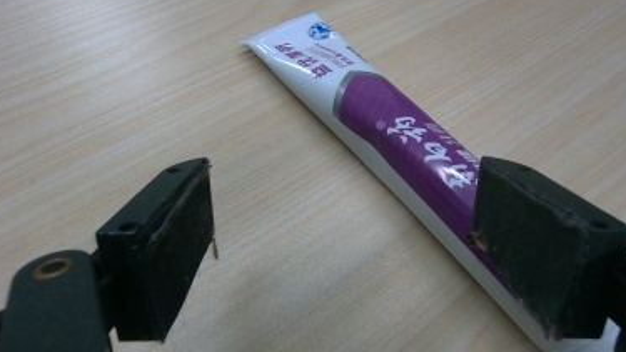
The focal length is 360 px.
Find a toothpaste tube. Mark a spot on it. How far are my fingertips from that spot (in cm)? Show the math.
Where the fingertips would meet: at (346, 176), depth ≈ 11.4 cm
Toothpaste tube: at (408, 149), depth ≈ 12.7 cm
Ahead = object depth − fingertip depth = 12.7 − 11.4 = 1.3 cm
Right of the fingertips ≈ 2.3 cm
Down from the fingertips ≈ -0.8 cm
Distance = √(ahead² + right² + down²) = √(1.3² + 2.3² + (-0.8)²) = 2.8 cm
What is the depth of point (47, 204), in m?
0.138
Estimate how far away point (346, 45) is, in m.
0.174
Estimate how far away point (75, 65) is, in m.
0.181
